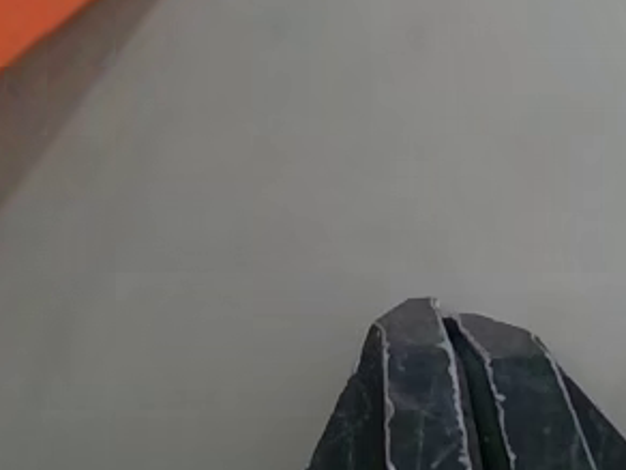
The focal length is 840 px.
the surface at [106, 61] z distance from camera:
0.124m
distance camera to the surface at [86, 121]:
0.121m
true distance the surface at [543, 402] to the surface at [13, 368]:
0.067m
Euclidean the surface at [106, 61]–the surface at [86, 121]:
0.010m
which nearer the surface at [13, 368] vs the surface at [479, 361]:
the surface at [479, 361]
